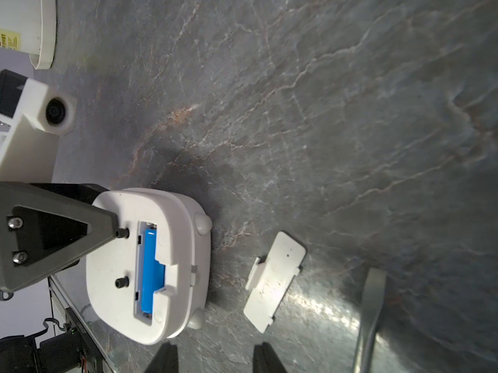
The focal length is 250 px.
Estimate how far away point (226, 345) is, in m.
0.171
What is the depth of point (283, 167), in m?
0.124
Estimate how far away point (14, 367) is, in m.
0.383
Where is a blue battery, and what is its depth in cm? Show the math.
Location: (152, 268)
Endpoints: (150, 313), (155, 229)
Size in the image = √((155 - 150)² + (313 - 229)²) = 84 px
Real size ≈ 5.0 cm
Depth = focal length · real size / size in the image = 250 · 5.0 / 84 = 14.9 cm
